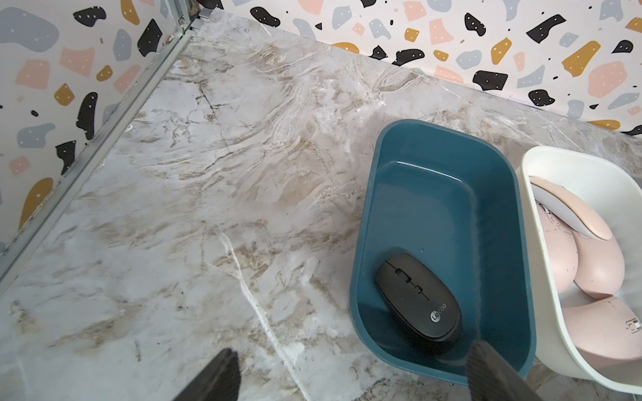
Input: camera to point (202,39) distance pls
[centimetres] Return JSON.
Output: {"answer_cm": 44.3}
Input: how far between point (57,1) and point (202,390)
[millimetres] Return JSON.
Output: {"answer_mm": 419}
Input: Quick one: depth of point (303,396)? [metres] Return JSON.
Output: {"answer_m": 0.250}
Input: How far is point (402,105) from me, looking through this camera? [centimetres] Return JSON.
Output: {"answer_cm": 42.0}
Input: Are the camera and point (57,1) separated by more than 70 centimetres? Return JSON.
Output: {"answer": false}
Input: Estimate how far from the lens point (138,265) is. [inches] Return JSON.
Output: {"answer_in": 11.4}
